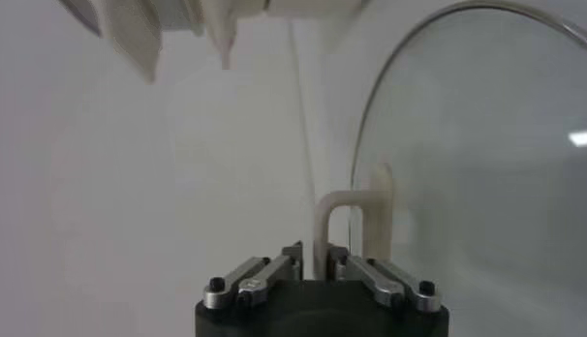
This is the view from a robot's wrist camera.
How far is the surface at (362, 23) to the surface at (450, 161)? 0.174m.
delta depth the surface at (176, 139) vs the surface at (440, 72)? 0.335m.
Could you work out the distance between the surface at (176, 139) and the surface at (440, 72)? 0.439m.
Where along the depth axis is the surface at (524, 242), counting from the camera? 0.156m.
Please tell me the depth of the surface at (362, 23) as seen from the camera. 0.307m.
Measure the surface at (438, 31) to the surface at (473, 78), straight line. 0.043m.
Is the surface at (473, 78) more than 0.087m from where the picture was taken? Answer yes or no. Yes.
